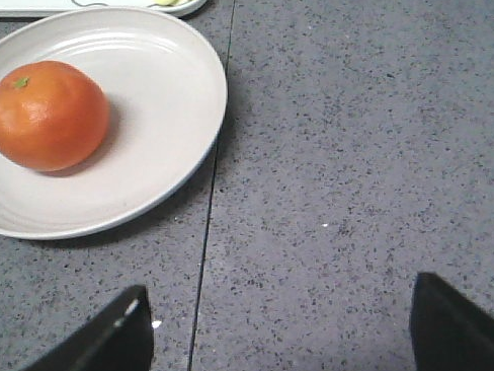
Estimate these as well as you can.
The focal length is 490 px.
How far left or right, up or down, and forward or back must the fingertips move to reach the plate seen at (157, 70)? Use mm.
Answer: 93 to the left, 16 up, 289 forward
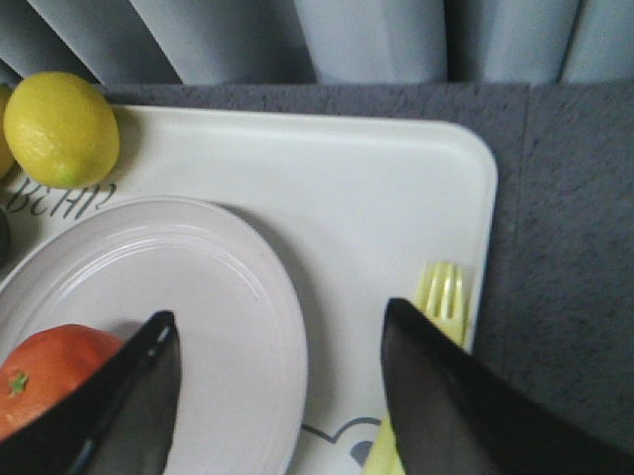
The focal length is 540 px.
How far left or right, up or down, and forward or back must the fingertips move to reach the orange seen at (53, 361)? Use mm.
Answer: 96 to the left, 76 down, 95 forward
